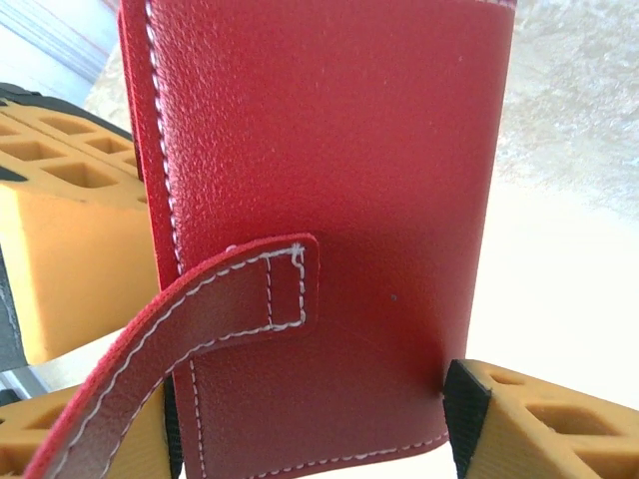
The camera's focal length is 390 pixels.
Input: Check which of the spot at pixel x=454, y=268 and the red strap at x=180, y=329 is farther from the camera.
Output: The spot at pixel x=454, y=268.
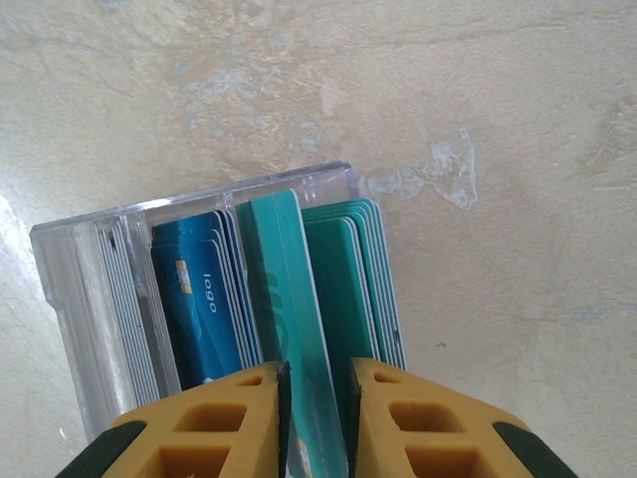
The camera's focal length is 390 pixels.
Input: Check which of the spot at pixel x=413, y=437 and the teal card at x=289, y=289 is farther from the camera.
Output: The teal card at x=289, y=289.
